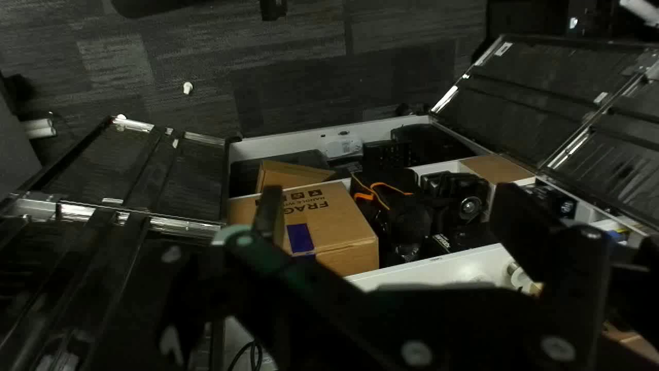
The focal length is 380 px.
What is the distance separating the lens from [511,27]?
170.3 cm

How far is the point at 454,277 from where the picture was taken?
797 mm

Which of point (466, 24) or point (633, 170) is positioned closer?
point (633, 170)

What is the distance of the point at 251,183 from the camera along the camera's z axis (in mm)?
1391

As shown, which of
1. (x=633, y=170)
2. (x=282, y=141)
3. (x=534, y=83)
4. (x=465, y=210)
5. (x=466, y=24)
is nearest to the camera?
(x=633, y=170)

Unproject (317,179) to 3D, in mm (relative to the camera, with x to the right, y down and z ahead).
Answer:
(-50, -7, 1254)

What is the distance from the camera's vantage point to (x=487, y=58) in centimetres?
167.1

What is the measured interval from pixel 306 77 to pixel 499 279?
1248 millimetres

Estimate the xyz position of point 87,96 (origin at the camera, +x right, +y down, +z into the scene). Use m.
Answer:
(-0.995, -0.345, 1.526)

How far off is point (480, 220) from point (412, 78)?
1013mm

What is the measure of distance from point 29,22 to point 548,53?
1.921 m

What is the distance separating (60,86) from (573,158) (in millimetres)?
1823

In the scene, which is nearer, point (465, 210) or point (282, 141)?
point (465, 210)

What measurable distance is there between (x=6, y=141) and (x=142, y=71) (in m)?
0.528

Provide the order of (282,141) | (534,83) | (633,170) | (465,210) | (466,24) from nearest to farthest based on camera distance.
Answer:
(633,170)
(465,210)
(534,83)
(282,141)
(466,24)

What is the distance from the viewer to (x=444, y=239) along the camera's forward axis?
103.2cm

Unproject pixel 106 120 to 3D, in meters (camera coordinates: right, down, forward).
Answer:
(-0.797, -0.212, 1.322)

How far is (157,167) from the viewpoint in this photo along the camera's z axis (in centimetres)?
108.2

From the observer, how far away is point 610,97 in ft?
3.441

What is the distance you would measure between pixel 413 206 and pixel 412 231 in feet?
0.234

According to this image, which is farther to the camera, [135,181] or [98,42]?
[98,42]

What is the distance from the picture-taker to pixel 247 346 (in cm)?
66.6

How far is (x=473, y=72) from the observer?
1684mm
